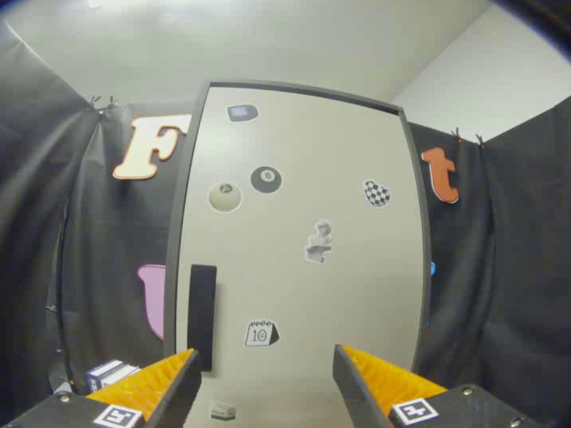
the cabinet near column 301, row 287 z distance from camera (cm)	32.3
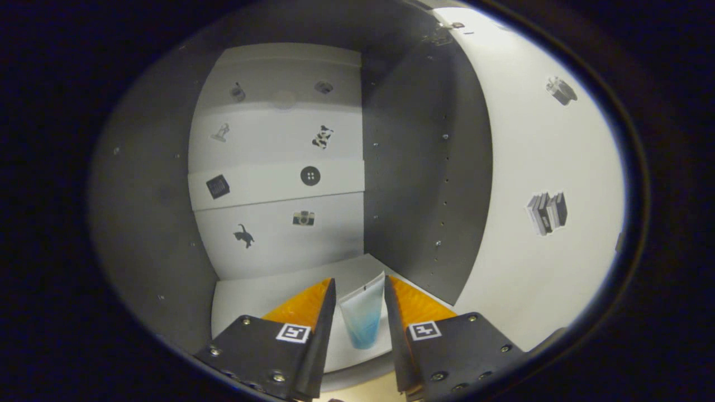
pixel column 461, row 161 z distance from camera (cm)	18.6
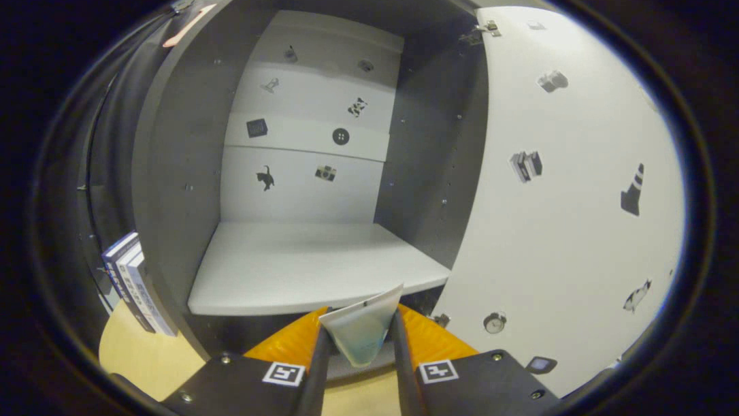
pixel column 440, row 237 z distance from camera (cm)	34.7
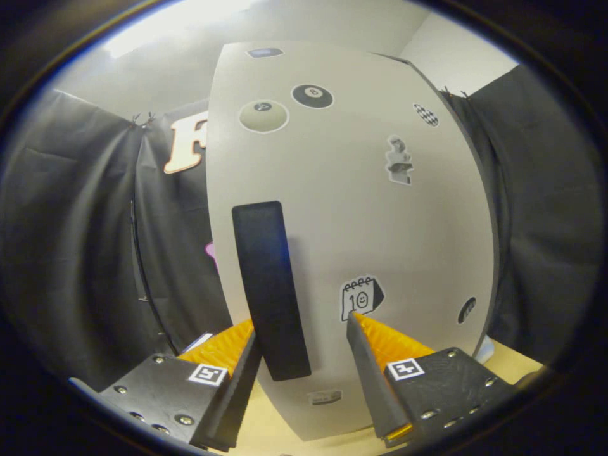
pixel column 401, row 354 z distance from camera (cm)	8.0
